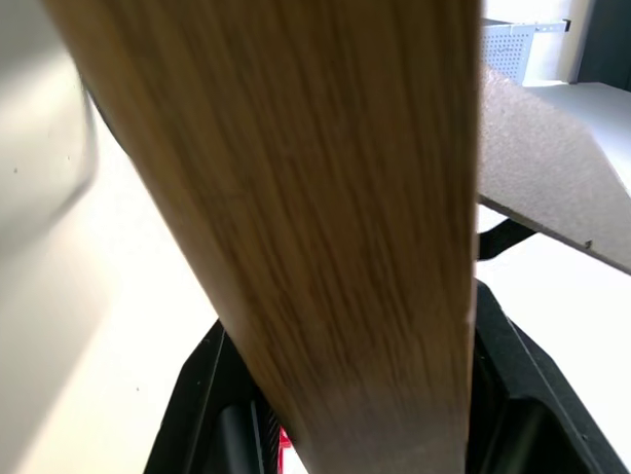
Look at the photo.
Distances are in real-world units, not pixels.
Query: Checking: how far is point 357,452 from point 201,393?
Result: 1in
Query: Tell me the distance from the viewpoint to point 431,385.
Result: 2in
Query: For this image, determine the depth of point 357,452.
Result: 3in
Query: Is point 490,426 nearer than 5in to the camera or not?
Result: yes
Query: How far away does point 285,389 sit from the point where this was shot?
Result: 2in
Query: Can you tell if point 279,385 is more than 1in away from the camera?
Result: yes
Query: distance between point 285,389 and point 436,459?
Result: 1in
